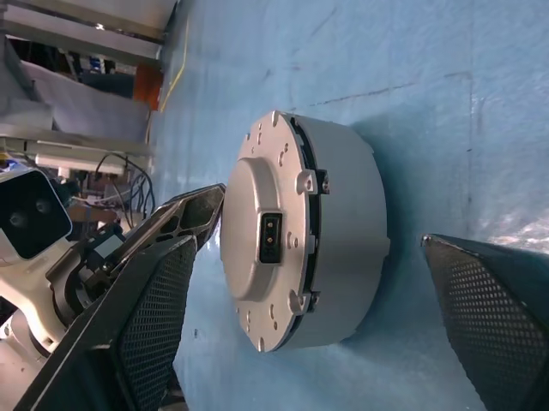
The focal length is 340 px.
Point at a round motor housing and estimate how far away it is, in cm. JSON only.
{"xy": [305, 243], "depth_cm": 10.1}
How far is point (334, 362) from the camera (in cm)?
14.8
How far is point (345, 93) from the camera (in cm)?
16.6
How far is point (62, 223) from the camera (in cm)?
18.4
